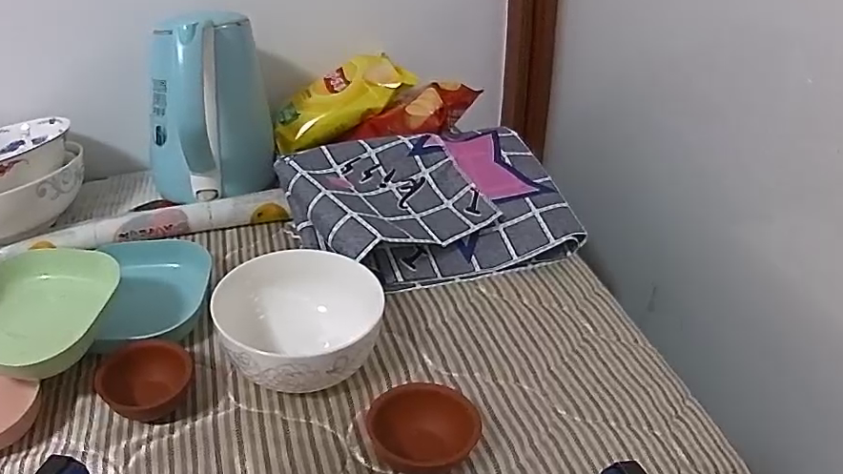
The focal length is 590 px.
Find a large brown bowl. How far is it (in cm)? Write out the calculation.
Pixel: (424, 429)
Edges: (365, 428), (481, 428)
Size in the image = 481 - 365 = 116 px
Actual size: about 7.4 cm
Distance from the camera = focal length * actual size / size in the image = 590 * 7.4 / 116 = 37.6 cm
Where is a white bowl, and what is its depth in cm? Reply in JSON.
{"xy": [297, 318], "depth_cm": 46.1}
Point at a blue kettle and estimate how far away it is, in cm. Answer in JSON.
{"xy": [213, 128], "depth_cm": 58.5}
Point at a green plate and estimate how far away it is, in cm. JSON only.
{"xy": [27, 321], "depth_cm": 43.9}
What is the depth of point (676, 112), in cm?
52.0
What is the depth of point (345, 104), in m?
0.660
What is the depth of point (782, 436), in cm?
42.7
